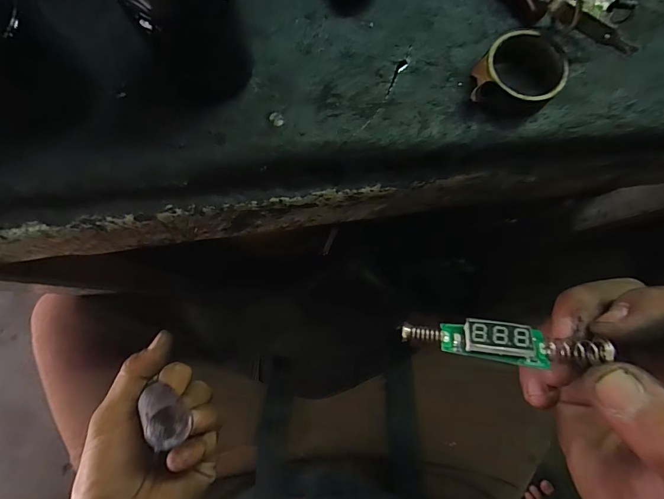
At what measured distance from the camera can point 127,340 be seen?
27.04 inches

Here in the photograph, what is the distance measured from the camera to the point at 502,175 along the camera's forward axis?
249mm

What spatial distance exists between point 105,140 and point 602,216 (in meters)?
0.675

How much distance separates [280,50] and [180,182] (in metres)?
0.094

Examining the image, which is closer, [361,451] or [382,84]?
[382,84]

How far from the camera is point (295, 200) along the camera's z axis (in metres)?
0.238

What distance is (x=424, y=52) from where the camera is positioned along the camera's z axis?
22.3 cm

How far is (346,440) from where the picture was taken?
42.2 centimetres

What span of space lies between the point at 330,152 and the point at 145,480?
9.63 inches

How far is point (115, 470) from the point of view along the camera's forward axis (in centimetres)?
24.2

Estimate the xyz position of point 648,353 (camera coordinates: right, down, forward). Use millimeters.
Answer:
(140, 46, 170)

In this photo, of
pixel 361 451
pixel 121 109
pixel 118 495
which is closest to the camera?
pixel 121 109

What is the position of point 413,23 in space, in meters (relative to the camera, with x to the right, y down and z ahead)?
(0.048, -0.133, 0.226)

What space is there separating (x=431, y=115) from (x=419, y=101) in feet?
0.035

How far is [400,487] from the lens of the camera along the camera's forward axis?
0.369 m

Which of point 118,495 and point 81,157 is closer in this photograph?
point 81,157

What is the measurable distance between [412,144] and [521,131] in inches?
2.49

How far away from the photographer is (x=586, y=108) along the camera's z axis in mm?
220

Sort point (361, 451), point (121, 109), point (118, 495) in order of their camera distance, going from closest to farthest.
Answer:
1. point (121, 109)
2. point (118, 495)
3. point (361, 451)

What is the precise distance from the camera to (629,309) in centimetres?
14.2

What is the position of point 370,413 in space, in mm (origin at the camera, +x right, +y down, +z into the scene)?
(46, 194, 455)

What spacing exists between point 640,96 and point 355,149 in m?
0.169

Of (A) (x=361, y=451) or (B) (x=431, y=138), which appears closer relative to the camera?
(B) (x=431, y=138)
